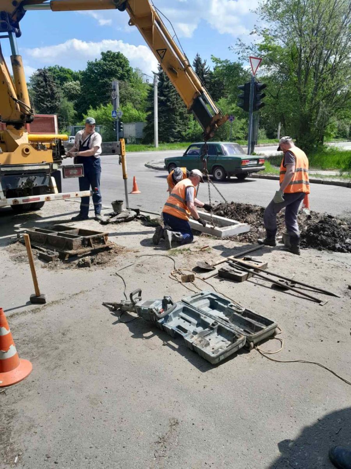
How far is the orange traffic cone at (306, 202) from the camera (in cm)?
663.9
